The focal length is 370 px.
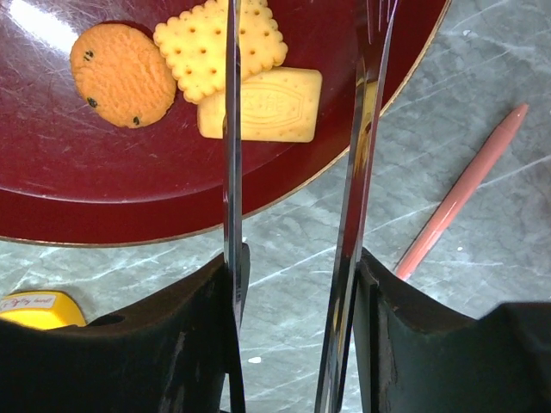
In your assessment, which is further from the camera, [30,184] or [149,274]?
[149,274]

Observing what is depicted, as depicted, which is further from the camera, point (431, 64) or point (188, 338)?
point (431, 64)

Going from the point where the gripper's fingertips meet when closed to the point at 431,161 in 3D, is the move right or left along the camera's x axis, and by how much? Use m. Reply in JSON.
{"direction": "right", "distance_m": 0.084}

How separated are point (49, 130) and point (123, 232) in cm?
5.8

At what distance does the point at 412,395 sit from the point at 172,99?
6.13 inches

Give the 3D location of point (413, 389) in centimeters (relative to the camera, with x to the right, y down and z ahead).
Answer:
(2.2, 2.9, 5.7)

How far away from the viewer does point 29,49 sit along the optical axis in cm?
16.3

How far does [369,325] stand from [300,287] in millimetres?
175

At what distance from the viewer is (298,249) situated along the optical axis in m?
0.243

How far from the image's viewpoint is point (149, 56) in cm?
16.0

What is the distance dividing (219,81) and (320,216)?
10.6 cm

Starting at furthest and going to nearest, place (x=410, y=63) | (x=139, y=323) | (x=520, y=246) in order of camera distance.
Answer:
(x=520, y=246), (x=410, y=63), (x=139, y=323)

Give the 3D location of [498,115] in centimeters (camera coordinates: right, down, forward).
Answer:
(12.8, -5.2, 20.1)

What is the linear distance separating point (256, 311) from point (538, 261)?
0.737 feet

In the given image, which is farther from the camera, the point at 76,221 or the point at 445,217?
the point at 445,217

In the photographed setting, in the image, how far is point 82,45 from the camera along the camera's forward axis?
0.157 m

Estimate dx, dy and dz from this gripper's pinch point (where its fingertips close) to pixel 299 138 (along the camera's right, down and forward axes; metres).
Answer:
(0.002, -0.051, 0.036)

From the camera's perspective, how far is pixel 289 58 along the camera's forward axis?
173 mm

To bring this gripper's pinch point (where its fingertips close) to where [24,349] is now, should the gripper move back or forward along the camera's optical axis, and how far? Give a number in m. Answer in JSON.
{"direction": "back", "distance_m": 0.108}

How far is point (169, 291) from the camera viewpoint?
97mm

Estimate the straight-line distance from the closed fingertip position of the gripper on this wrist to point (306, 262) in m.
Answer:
0.104

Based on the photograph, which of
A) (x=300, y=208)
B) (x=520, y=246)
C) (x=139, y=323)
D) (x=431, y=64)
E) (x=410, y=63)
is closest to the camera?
(x=139, y=323)

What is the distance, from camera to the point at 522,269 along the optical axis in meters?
0.279

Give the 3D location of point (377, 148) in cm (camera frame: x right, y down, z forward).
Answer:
(5.8, -3.3, 20.7)

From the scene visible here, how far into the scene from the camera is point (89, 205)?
204 millimetres

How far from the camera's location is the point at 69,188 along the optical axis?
0.656 ft

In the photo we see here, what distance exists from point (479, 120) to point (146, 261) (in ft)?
0.703
